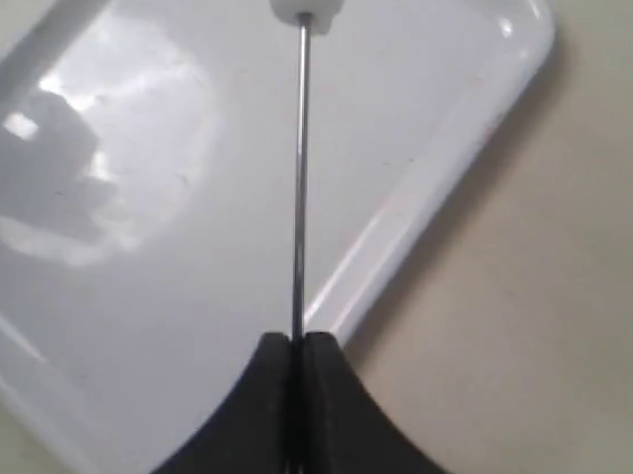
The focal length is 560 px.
* **farther one between the surface at (572,94) and the surface at (607,470):** surface at (572,94)
* **camera-to-surface at (78,388) distance (m):** 0.213
* **depth at the surface at (263,10) (m):** 0.248
* **the surface at (181,106) range from camera (m):** 0.239
* **camera depth of the surface at (493,52) (m):** 0.234
* **depth reading for the surface at (529,176) (m):** 0.219
